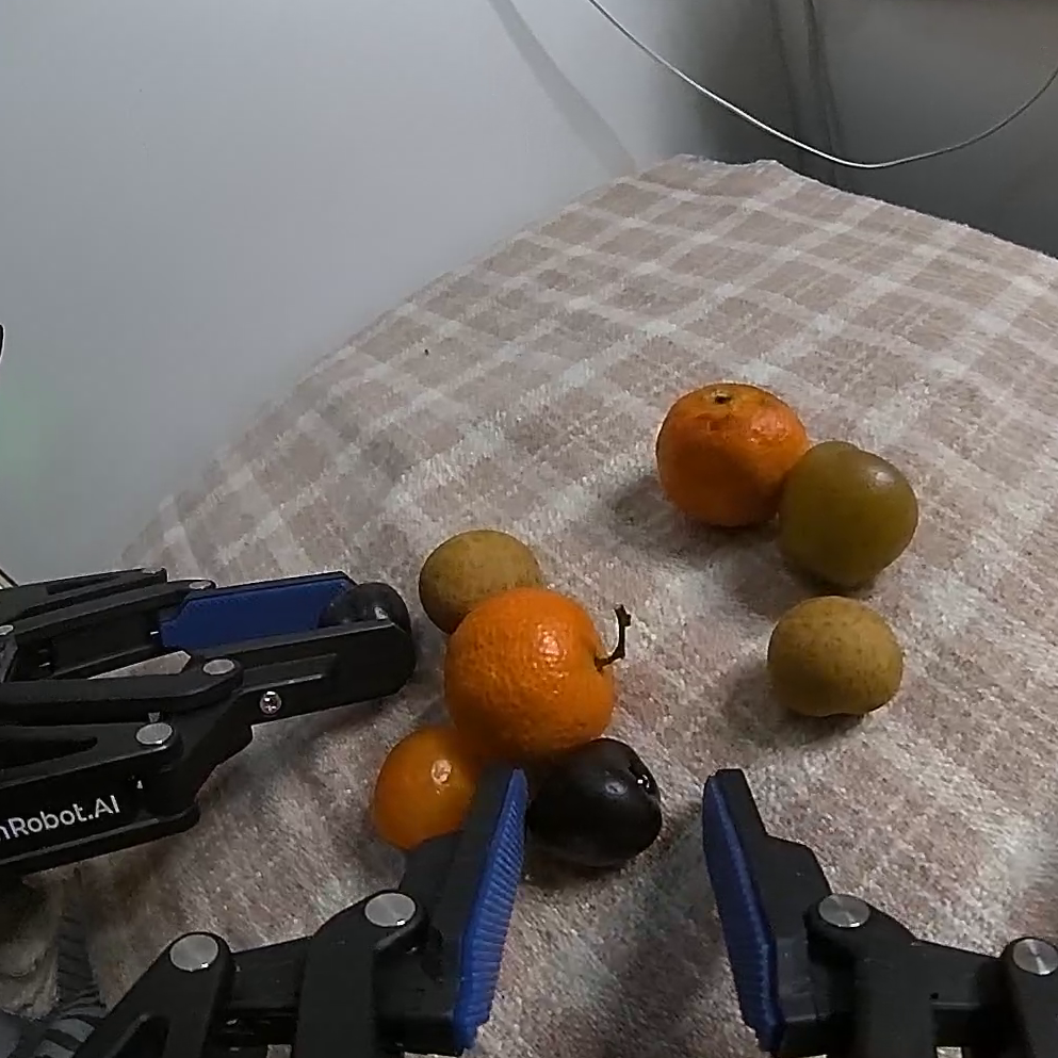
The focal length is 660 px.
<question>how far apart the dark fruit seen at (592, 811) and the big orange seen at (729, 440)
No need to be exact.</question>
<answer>89 mm.</answer>
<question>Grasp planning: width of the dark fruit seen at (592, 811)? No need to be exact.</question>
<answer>25 mm.</answer>
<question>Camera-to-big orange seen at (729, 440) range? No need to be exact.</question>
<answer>148 mm.</answer>
